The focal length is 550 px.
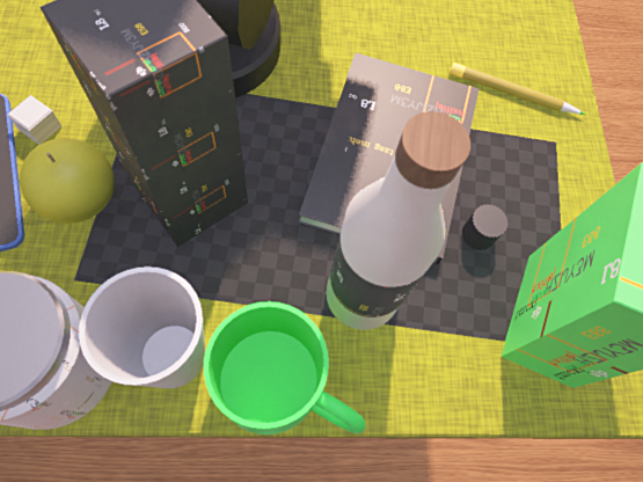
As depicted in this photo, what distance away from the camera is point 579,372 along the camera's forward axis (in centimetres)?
39.3

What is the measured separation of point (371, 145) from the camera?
480 millimetres

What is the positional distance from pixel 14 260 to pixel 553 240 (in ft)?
1.389

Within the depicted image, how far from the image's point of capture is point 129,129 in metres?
0.294

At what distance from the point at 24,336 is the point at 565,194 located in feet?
1.452

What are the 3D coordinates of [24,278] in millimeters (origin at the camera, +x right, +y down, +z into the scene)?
(-173, 22, 327)

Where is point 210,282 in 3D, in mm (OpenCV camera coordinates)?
(-88, 33, 441)

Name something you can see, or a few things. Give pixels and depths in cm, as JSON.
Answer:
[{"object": "cap", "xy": [484, 227], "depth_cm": 44.2}, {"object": "box", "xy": [159, 92], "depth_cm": 28.5}, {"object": "cup", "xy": [144, 329], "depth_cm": 40.3}]

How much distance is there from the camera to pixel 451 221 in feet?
1.561

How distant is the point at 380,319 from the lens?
0.408 m

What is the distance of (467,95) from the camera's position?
0.508 m

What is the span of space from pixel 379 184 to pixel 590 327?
0.514ft

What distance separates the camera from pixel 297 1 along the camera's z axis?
1.835 feet

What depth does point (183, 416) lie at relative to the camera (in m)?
0.403
